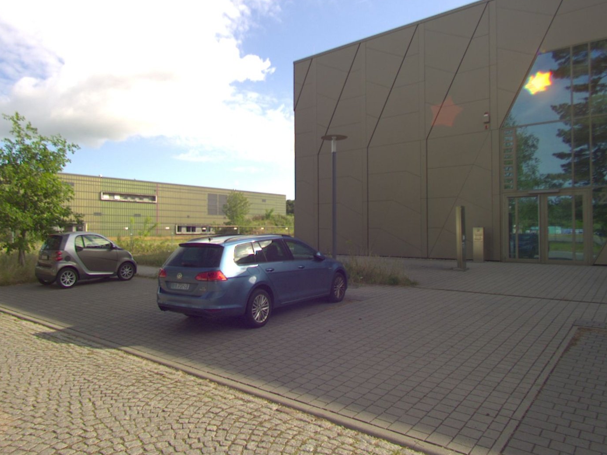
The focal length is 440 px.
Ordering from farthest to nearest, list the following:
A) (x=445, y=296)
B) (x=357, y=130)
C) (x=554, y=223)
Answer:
(x=357, y=130) → (x=554, y=223) → (x=445, y=296)

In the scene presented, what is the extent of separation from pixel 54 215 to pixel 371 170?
1334 cm

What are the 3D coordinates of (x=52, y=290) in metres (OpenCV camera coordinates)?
(-6.87, 1.68, 11.42)

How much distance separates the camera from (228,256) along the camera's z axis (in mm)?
6698

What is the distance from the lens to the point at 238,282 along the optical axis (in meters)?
6.77

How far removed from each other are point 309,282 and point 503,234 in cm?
1157

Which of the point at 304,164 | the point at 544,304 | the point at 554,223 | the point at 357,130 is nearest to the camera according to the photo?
the point at 544,304

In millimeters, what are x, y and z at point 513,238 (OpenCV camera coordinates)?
(7658, 377, 16865)

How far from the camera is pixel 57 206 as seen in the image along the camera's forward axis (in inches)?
598

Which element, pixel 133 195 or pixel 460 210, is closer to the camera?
pixel 460 210

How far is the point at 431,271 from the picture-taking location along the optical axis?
47.4 ft

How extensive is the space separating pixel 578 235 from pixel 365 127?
929 cm

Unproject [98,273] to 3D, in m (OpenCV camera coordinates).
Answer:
(-6.05, 1.32, 12.45)

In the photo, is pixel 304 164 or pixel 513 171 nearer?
pixel 513 171

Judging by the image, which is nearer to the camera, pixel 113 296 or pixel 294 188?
pixel 113 296

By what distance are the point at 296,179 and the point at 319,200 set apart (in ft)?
5.97

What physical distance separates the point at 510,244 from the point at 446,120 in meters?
5.36

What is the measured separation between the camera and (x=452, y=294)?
1003 centimetres

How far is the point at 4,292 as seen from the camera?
1116 cm

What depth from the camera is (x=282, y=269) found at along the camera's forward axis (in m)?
7.60

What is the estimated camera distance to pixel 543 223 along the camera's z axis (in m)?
16.4

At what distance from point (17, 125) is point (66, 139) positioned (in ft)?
5.39

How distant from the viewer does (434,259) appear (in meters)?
18.5
